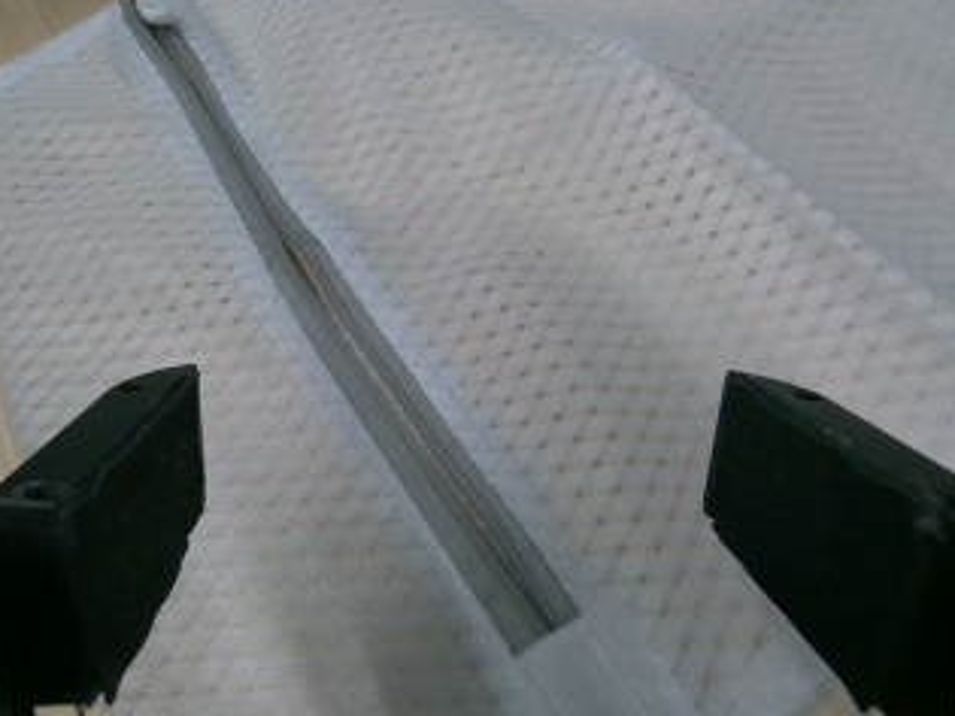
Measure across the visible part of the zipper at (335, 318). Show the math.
Actual span ≈ 1.6 cm
Edges: (309, 336), (360, 302)
Span in pixels = √((360 - 309)² + (336 - 302)²) = 61 px
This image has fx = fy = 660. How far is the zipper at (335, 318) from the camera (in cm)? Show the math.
Depth = focal length × actual span / span in pixels = 660 × 1.6 / 61 = 17.3 cm
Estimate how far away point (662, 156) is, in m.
0.18
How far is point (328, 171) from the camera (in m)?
0.20
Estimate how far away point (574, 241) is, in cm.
17.9
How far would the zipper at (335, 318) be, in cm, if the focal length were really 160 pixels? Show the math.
Depth = focal length × actual span / span in pixels = 160 × 1.6 / 61 = 4.2 cm
